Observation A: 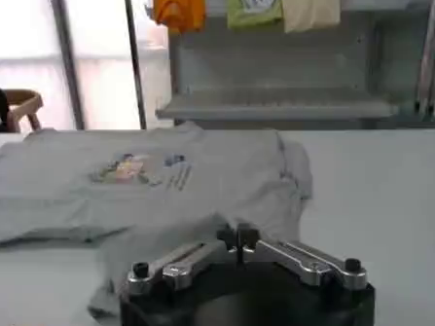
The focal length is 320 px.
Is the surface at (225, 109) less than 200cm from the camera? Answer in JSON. {"result": true}
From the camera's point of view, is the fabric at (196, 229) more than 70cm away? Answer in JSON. {"result": false}
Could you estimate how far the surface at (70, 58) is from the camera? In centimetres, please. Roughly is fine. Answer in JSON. {"result_cm": 188}
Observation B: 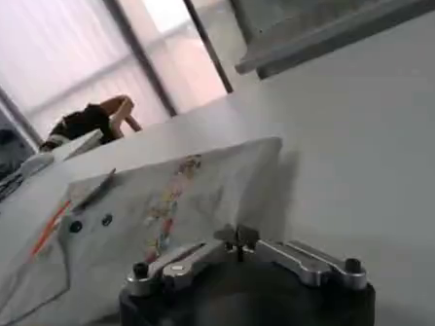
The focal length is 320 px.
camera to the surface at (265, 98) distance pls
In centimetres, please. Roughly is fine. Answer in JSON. {"result_cm": 50}
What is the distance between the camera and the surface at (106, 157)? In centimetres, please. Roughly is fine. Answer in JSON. {"result_cm": 66}
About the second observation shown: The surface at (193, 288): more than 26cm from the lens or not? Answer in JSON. {"result": false}
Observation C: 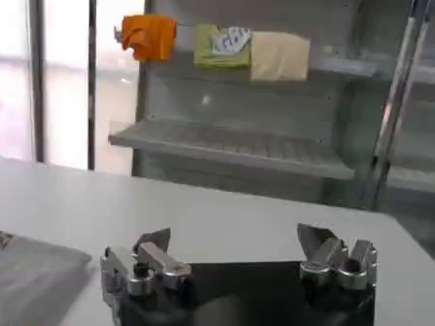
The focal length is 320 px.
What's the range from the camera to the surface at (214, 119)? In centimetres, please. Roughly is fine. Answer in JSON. {"result_cm": 151}
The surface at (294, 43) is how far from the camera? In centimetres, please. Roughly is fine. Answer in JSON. {"result_cm": 104}
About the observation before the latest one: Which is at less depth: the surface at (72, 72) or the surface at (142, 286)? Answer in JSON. {"result": "surface at (142, 286)"}
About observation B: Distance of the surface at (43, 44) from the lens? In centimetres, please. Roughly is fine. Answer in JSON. {"result_cm": 208}
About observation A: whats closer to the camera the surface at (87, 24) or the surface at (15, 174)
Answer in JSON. {"result": "surface at (15, 174)"}
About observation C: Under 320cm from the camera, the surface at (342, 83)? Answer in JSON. {"result": true}
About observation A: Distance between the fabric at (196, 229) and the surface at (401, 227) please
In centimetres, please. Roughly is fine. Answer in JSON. {"result_cm": 21}
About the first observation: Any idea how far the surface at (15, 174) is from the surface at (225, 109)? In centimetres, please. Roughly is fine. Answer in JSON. {"result_cm": 82}
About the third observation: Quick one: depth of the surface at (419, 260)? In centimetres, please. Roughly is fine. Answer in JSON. {"result_cm": 47}
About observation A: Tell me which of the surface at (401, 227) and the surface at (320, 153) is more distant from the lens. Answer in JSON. {"result": "surface at (320, 153)"}
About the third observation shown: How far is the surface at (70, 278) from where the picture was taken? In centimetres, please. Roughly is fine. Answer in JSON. {"result_cm": 35}
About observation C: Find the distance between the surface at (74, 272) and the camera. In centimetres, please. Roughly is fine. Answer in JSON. {"result_cm": 36}
